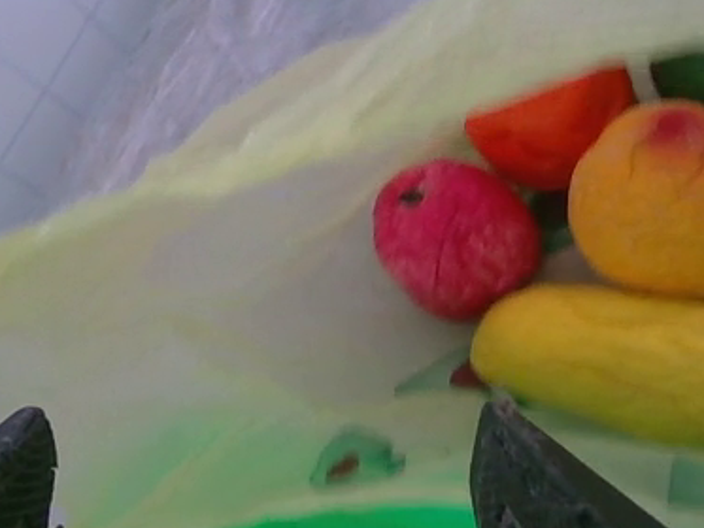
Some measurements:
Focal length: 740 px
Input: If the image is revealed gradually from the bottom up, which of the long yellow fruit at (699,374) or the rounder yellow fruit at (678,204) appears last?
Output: The rounder yellow fruit
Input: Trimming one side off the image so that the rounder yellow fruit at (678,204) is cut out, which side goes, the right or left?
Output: Right
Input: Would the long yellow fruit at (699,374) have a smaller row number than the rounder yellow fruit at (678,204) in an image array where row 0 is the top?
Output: No
